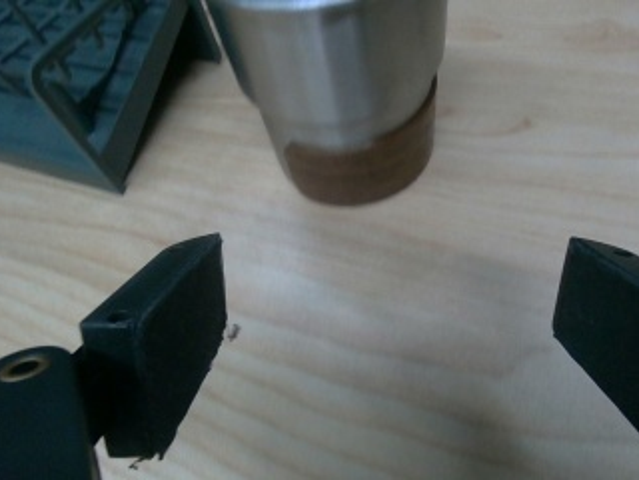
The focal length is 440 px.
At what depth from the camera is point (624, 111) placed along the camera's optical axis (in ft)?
0.556

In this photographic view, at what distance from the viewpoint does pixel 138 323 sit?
0.063 m

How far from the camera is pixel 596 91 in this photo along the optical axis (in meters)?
0.178

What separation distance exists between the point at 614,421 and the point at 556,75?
0.146 m

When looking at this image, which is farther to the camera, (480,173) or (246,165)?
(246,165)

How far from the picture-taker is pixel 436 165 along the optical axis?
0.172 metres

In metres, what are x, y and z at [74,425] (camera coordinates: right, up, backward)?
(-0.028, -0.021, -0.051)

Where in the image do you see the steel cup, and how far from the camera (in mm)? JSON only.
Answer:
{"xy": [340, 71], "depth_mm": 119}

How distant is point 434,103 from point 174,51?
6.13 inches

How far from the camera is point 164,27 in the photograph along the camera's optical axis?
197 mm

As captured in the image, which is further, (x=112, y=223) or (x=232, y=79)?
(x=232, y=79)

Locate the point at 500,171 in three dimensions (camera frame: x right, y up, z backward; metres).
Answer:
(0.071, 0.027, -0.165)

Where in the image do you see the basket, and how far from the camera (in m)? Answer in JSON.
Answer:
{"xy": [54, 91], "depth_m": 0.167}

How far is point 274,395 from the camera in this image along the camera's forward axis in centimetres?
13.6

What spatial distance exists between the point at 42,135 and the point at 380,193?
15.5cm

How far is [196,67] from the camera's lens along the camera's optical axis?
0.235m

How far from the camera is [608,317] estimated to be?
0.074m

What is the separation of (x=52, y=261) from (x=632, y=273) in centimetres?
19.5

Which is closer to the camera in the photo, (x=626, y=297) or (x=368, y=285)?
(x=626, y=297)
